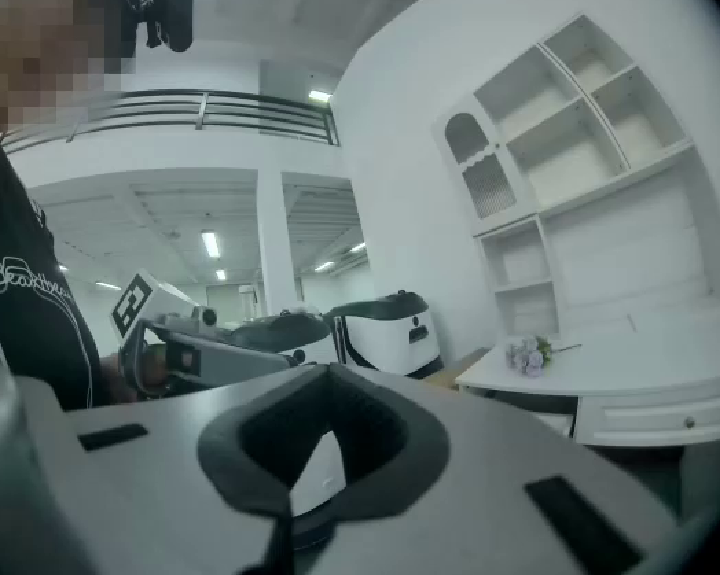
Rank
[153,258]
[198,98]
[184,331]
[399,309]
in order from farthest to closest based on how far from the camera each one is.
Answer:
[153,258], [198,98], [399,309], [184,331]

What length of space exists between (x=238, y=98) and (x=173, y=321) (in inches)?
118.38

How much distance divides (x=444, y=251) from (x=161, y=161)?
7.324 ft

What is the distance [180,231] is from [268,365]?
351.0cm

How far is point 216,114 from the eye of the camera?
4.767 feet

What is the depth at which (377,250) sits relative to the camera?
184.5 cm

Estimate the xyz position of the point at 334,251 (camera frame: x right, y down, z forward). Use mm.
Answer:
(-603, -856, 4897)

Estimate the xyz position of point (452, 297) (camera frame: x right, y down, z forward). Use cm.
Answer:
(59.6, 6.8, 130.9)

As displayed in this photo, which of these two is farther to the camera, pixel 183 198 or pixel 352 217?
pixel 352 217

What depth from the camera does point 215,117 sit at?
4.857 ft

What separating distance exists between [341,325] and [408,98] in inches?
70.23

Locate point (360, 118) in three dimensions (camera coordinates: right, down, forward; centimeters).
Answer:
(5.7, -173.3, 174.9)

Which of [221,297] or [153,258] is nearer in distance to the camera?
[153,258]

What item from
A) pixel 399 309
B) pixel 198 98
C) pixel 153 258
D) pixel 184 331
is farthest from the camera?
pixel 153 258

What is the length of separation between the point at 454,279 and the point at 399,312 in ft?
1.53

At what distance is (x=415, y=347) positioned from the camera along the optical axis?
110.1cm

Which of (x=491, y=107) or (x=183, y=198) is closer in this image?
(x=491, y=107)

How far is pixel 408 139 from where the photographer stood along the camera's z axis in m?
1.37

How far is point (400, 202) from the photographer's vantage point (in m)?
1.55

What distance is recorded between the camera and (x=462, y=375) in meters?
0.70

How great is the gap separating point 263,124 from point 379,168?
61.66 inches

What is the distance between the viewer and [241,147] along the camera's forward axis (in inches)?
55.27

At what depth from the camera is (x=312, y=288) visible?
202.97 inches
